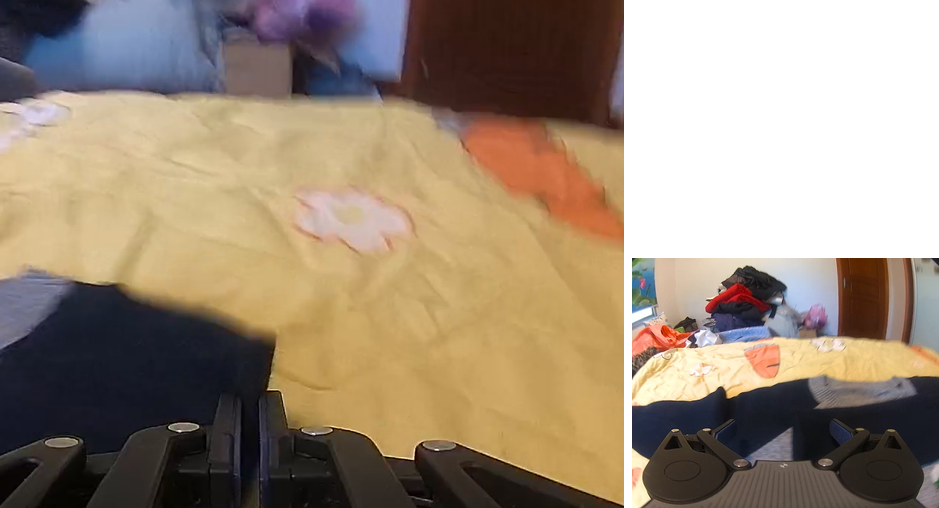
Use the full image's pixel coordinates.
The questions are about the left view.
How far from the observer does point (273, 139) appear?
38.5 cm

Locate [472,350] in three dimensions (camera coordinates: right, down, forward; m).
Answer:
(0.069, 0.040, 0.230)

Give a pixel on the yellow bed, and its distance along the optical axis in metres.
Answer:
(414, 296), 0.258 metres

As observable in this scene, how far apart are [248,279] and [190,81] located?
4.664ft

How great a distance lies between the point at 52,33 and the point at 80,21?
0.295ft

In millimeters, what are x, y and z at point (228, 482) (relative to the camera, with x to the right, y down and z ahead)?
(-13, 37, 86)

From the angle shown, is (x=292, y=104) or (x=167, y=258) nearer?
(x=167, y=258)

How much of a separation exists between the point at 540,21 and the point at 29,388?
217.9cm

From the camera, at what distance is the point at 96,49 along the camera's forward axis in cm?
141.7

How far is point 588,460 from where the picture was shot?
18.4 cm

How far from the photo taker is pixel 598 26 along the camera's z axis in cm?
187.2

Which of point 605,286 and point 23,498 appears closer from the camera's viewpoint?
point 23,498

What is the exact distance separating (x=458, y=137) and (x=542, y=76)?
1.883 m

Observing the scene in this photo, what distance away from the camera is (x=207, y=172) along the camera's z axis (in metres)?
0.338

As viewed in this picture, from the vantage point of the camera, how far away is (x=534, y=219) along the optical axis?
0.321m

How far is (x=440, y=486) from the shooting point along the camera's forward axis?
0.079 meters

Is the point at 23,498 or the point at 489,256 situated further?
the point at 489,256

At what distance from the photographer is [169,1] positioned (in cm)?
144.0
